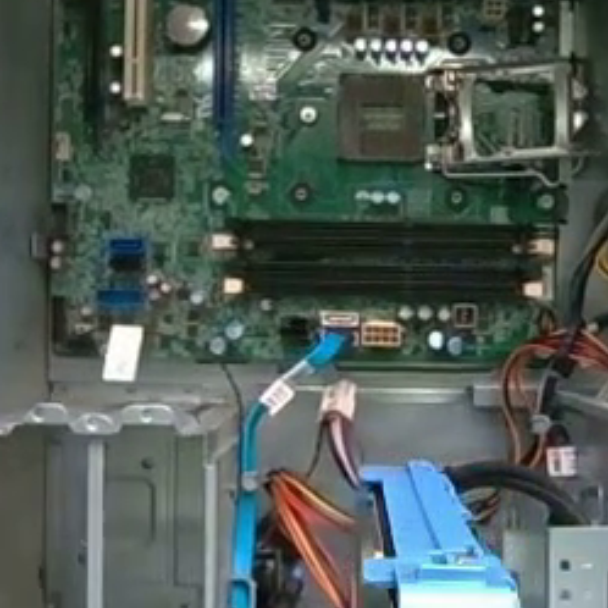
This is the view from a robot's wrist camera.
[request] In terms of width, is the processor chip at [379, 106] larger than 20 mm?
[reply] Yes
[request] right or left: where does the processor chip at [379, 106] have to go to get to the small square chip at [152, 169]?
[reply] left
